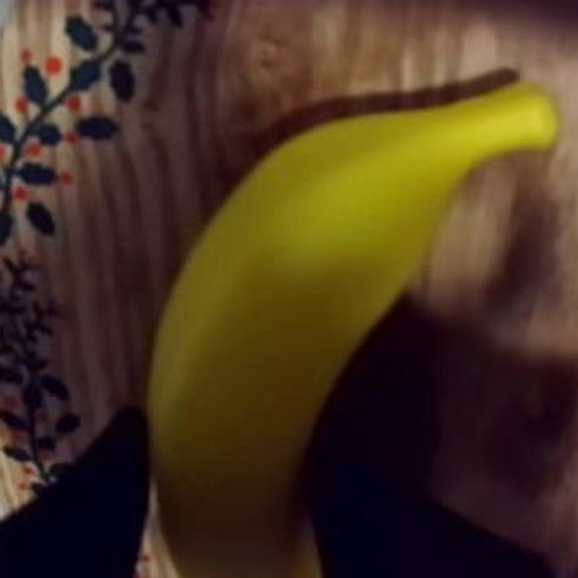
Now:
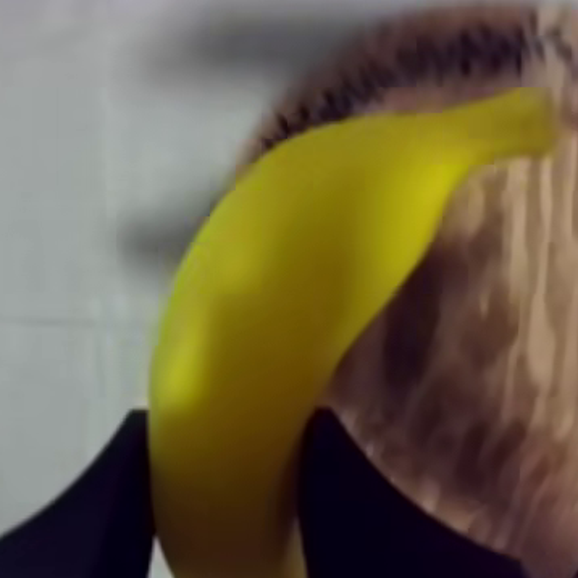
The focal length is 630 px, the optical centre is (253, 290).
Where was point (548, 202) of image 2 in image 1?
out of view
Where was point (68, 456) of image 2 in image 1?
out of view
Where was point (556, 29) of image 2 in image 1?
out of view
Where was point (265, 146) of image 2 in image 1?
out of view
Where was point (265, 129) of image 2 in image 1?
out of view
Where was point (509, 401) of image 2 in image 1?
out of view
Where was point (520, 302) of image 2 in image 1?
out of view
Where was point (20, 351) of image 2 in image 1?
out of view
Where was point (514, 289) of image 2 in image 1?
out of view
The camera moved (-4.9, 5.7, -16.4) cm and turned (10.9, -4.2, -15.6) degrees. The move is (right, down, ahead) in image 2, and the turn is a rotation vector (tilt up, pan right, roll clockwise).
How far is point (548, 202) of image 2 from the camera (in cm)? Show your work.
Match in image 1: out of view, so can't triangulate
Depth ≈ 26.1 cm
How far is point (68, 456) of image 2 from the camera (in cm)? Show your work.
Match in image 1: out of view, so can't triangulate
Depth ≈ 37.4 cm
